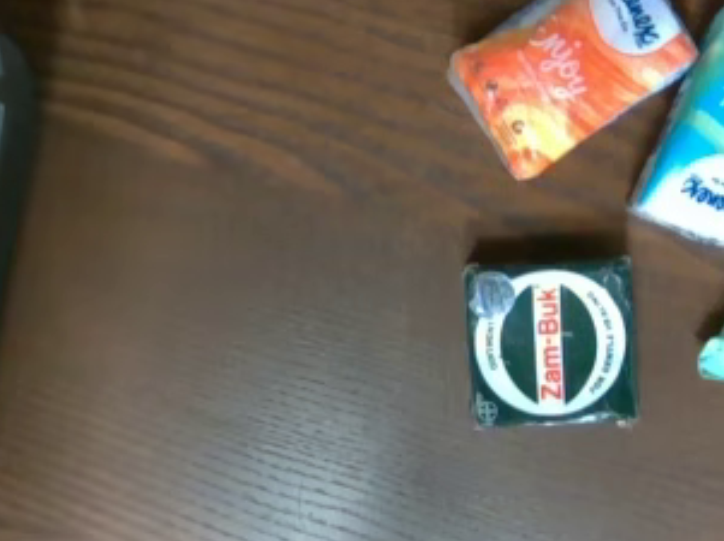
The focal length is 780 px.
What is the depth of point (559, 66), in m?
0.270
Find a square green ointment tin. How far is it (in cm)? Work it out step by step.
Location: (552, 313)
Edges: (470, 348), (633, 340)
Size in pixels = sqrt((633 - 470)**2 + (348 - 340)**2) = 163 px
True size ~ 6.0 cm
Depth = focal length * true size / size in pixels = 780 * 6.0 / 163 = 28.7 cm
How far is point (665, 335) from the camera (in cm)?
31.1
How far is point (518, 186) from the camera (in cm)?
31.2
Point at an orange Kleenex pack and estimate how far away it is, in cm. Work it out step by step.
Location: (595, 49)
Edges: (533, 4), (612, 119)
Size in pixels = sqrt((612 - 533)**2 + (119 - 4)**2) = 140 px
True size ~ 4.9 cm
Depth = focal length * true size / size in pixels = 780 * 4.9 / 140 = 27.3 cm
